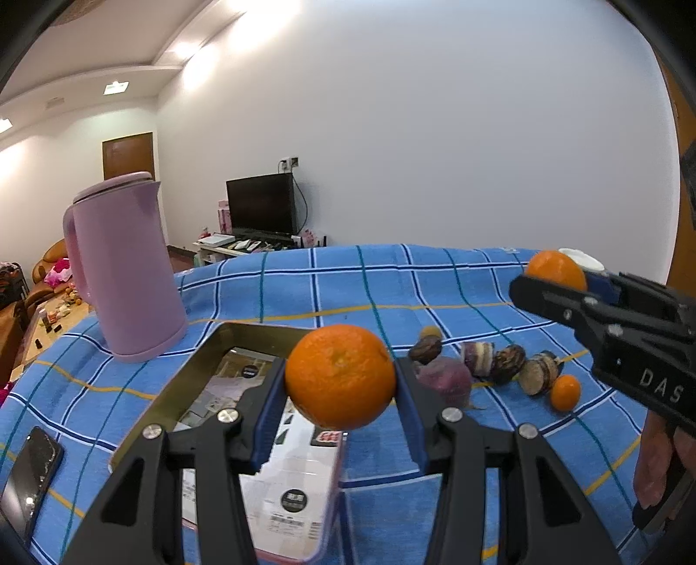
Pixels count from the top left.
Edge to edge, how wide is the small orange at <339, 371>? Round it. About 0.04 m across.
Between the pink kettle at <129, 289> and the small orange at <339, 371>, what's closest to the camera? The small orange is nearer the lens.
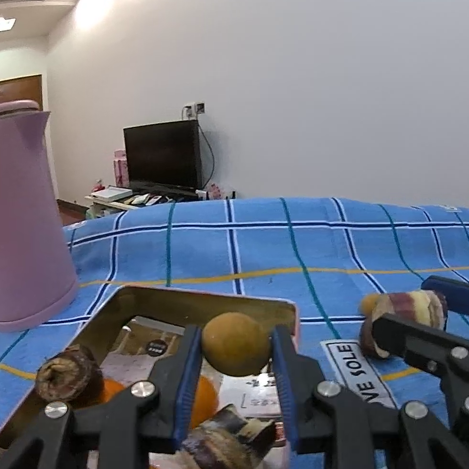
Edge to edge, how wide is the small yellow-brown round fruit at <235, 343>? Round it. About 0.03 m across.
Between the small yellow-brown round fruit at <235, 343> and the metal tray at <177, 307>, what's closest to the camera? The small yellow-brown round fruit is nearer the lens.
